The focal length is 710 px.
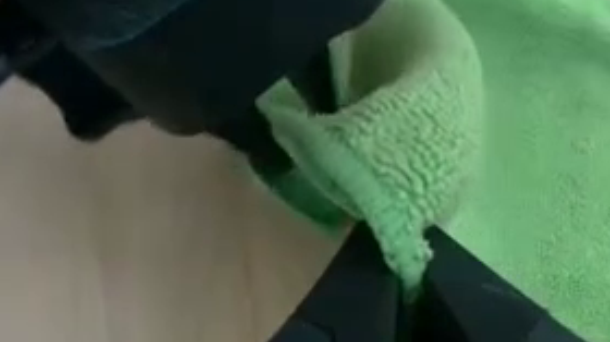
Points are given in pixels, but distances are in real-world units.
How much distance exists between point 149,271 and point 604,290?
16.1cm

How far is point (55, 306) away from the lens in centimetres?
21.6

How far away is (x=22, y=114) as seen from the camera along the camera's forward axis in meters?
0.228

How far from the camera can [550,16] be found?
27.7 centimetres

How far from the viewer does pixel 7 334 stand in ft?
0.691

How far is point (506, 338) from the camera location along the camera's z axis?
0.219ft

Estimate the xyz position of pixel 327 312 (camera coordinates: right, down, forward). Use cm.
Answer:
(0.2, 1.4, 7.3)

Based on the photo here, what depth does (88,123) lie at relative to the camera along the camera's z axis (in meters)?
0.159

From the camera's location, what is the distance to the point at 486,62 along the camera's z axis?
0.271 metres

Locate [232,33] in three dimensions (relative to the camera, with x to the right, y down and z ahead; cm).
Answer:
(-1.1, -2.0, 10.4)

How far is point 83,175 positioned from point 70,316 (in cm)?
4.3

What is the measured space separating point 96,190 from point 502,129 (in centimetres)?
14.7

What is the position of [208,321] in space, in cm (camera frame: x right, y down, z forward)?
(-3.0, 4.7, 22.6)

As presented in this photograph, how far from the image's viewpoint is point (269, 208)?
0.789ft

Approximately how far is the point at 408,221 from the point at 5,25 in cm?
9.4

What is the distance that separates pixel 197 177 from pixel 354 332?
17.4cm

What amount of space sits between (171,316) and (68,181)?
0.053m

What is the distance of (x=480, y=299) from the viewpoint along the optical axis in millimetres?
75
